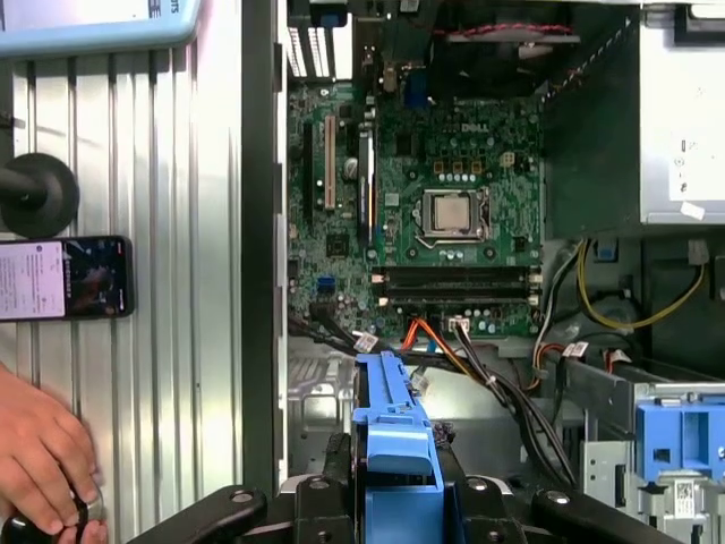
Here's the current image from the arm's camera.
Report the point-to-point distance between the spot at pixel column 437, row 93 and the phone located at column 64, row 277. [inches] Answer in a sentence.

The distance separating the spot at pixel column 437, row 93 and the phone located at column 64, row 277 is roughly 15.2 inches.

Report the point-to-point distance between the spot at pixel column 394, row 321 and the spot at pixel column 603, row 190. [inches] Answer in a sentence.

The distance separating the spot at pixel column 394, row 321 and the spot at pixel column 603, row 190 is roughly 8.1 inches.

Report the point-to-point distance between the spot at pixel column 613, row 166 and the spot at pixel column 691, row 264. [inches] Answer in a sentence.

The distance separating the spot at pixel column 613, row 166 and the spot at pixel column 691, row 264 is roughly 4.8 inches.

